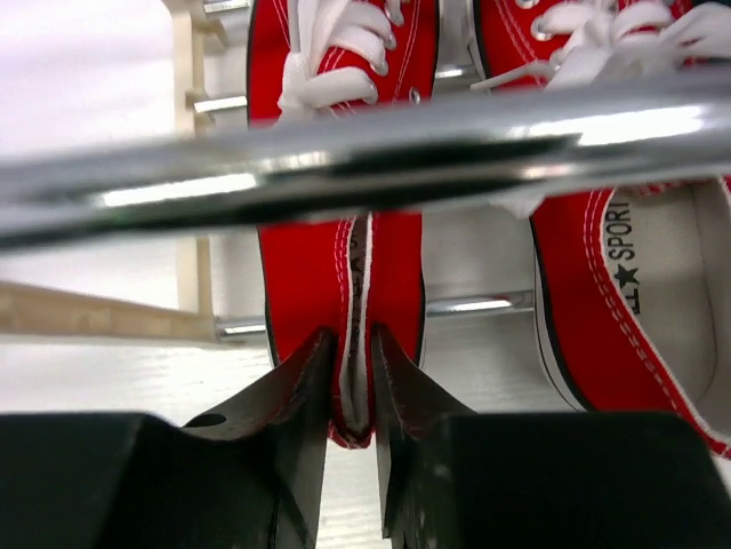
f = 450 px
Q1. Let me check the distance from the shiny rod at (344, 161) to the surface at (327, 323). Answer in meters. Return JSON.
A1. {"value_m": 0.073}

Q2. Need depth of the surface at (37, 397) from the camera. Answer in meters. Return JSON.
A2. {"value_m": 0.236}

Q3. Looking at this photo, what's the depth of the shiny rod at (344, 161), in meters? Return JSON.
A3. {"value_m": 0.078}

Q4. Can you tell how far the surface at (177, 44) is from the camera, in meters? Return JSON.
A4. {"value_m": 0.232}

